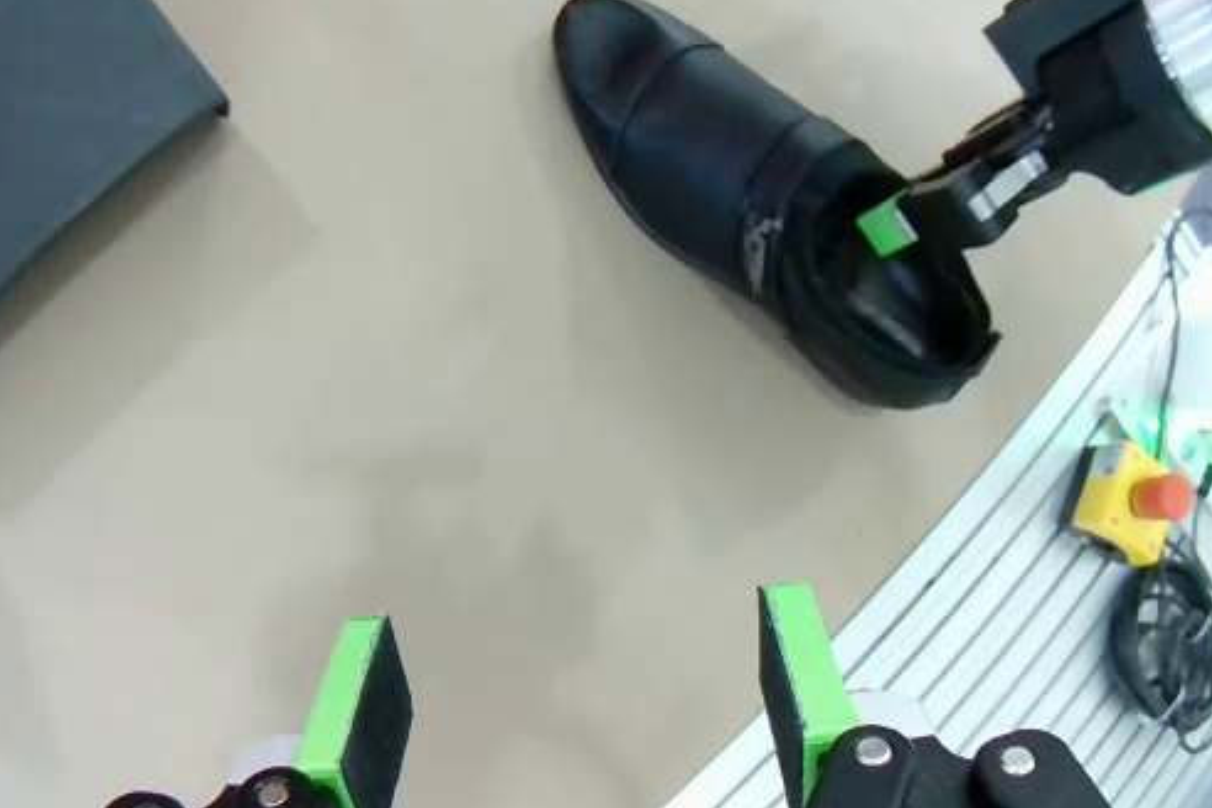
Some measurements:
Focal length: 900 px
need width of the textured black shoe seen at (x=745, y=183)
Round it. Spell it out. Ten centimetres.
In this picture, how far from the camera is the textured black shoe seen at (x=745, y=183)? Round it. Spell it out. Forty centimetres.
